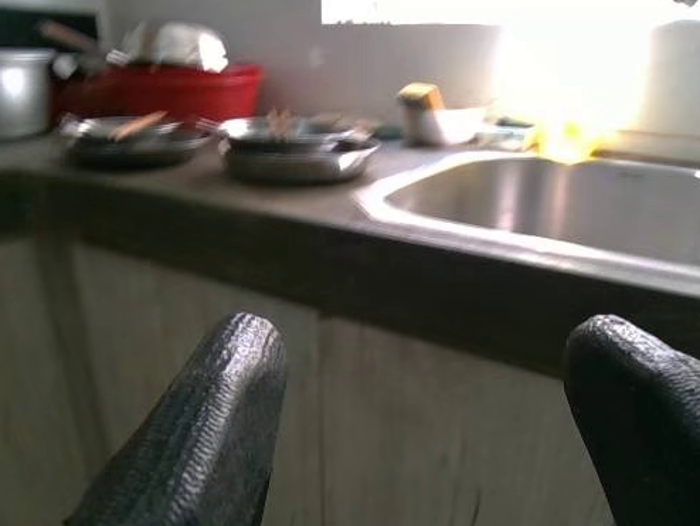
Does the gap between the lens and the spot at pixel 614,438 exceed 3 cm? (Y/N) Y.
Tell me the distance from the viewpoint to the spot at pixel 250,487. 7.6 cm.
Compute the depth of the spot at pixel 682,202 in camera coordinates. 75.0 cm.
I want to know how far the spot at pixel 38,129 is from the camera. 93.6 cm.
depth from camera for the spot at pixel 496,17 89.6 cm.
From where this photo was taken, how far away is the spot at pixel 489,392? 45.1 cm.
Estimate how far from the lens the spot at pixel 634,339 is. 8.5 cm.
